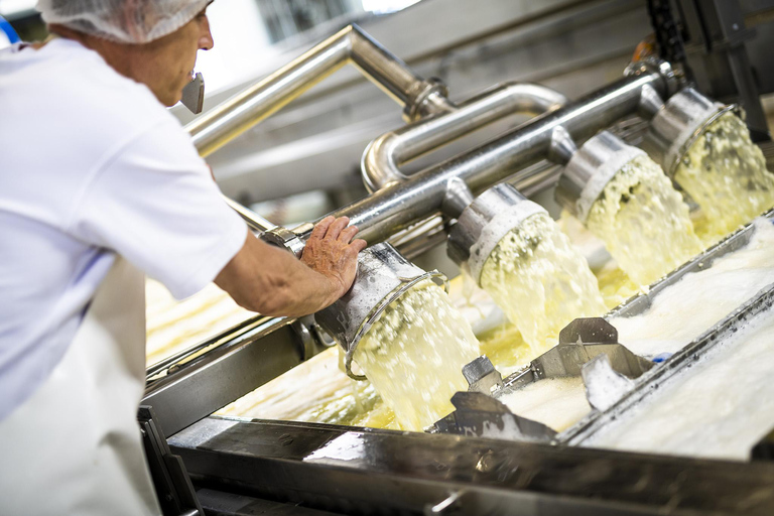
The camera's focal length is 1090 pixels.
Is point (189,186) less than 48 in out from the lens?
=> No
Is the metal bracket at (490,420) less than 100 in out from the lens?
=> Yes
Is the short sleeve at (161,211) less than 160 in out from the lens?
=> Yes
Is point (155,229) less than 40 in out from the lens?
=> No
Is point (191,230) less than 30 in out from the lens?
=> No
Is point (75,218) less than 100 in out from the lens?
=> Yes
